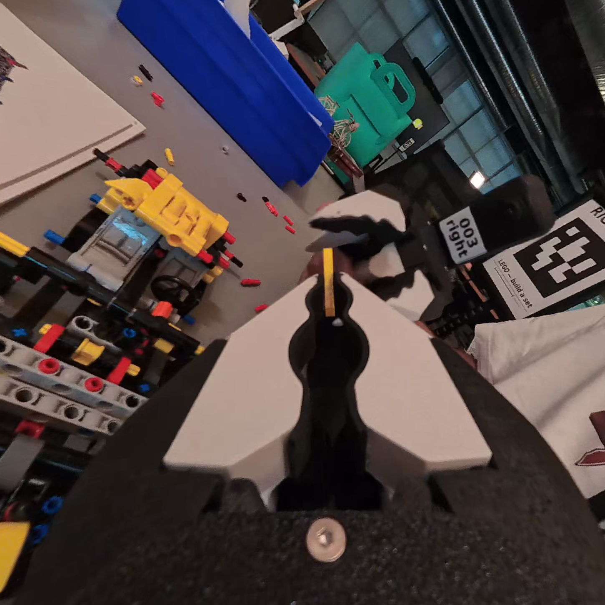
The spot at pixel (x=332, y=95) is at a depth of one hundred twenty-three centimetres.
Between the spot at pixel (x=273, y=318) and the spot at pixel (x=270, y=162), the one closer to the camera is the spot at pixel (x=273, y=318).
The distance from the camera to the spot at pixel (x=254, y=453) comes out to seven centimetres.
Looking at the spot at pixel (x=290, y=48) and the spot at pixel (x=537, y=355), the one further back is the spot at pixel (x=290, y=48).
